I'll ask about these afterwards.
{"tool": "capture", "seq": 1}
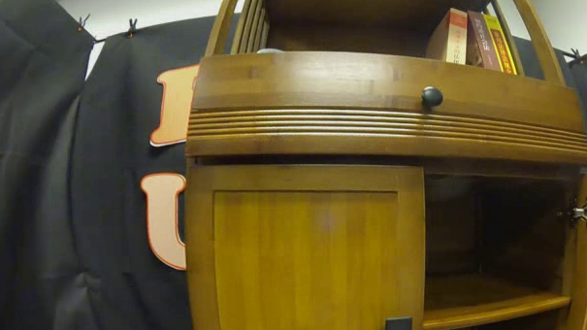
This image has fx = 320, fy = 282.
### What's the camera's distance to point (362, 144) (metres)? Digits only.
0.329

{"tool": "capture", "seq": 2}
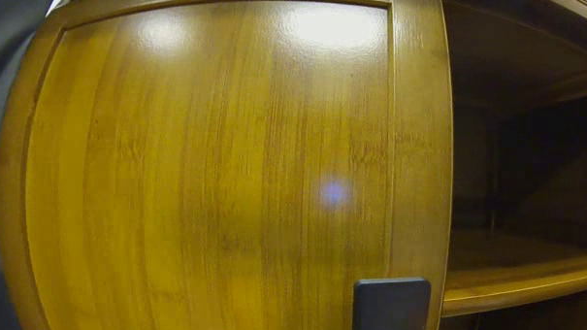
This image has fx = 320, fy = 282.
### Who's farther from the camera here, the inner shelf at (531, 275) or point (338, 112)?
inner shelf at (531, 275)

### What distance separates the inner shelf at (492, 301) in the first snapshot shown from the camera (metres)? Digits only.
0.357

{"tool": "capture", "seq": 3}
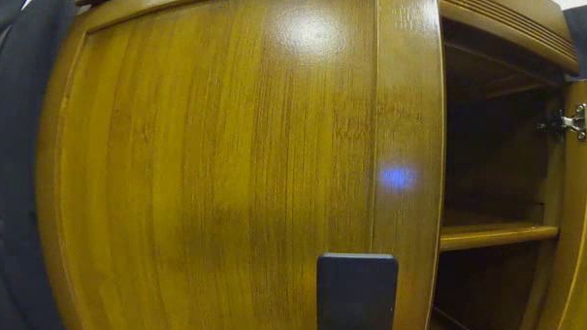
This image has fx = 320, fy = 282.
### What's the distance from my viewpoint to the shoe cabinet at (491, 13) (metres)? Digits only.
0.239

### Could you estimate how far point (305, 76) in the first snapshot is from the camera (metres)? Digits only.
0.353

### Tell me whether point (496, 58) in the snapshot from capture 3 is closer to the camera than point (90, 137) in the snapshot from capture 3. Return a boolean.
False

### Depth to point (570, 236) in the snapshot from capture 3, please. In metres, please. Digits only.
0.255

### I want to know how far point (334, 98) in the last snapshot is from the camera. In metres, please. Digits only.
0.159

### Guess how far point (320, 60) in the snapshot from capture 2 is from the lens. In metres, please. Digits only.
0.140

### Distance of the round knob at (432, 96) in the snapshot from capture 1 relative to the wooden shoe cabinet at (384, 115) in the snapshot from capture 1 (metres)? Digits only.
0.061

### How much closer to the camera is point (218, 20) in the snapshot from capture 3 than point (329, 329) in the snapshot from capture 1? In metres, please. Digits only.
0.143

